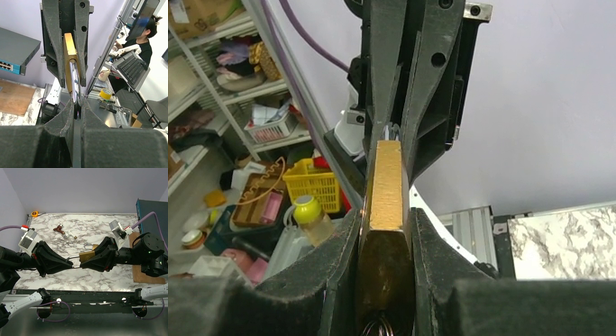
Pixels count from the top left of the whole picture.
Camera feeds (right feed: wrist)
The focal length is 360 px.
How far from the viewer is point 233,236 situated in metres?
2.072

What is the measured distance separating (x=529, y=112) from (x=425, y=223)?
2.087 feet

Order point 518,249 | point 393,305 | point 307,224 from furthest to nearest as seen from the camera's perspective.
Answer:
point 307,224 > point 518,249 > point 393,305

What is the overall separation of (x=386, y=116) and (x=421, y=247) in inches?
3.87

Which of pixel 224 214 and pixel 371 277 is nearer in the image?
pixel 371 277

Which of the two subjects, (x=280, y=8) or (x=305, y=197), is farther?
(x=305, y=197)

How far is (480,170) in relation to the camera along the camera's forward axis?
0.791m

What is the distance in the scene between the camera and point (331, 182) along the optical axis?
6.385 feet

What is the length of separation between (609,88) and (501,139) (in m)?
0.217

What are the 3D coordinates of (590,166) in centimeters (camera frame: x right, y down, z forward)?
(42.9, -0.4, 74.3)

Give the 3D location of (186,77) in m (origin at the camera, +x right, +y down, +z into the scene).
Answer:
(-1.285, -0.564, 2.239)

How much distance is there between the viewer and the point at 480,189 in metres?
0.825

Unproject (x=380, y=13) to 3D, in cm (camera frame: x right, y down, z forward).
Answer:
(-0.6, -8.6, 19.7)

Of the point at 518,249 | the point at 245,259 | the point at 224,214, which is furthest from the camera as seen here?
the point at 224,214

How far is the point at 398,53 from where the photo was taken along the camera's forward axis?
0.195 m

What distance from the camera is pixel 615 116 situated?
2.191 feet

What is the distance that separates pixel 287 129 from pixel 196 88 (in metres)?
0.630

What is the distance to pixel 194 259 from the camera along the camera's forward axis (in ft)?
6.985

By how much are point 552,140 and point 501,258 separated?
267mm

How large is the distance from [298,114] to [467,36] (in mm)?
2247

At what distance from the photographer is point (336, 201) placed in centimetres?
198.6

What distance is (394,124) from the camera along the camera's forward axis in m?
0.187
